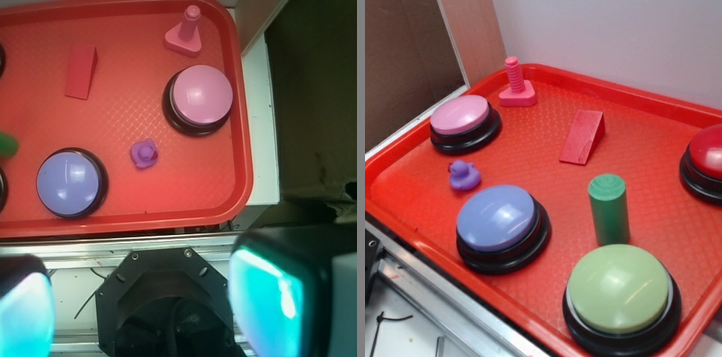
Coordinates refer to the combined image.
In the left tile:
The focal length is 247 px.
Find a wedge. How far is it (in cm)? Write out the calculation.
Position in the image: (81, 71)
Edge pixels: (67, 68), (93, 73)
Span in pixels = √((93 - 67)² + (73 - 68)²) = 26 px
Actual span ≈ 3.4 cm
Depth = focal length × actual span / span in pixels = 247 × 3.4 / 26 = 32.3 cm
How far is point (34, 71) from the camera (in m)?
0.31
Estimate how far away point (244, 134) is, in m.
0.30
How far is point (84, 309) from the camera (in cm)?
30.7
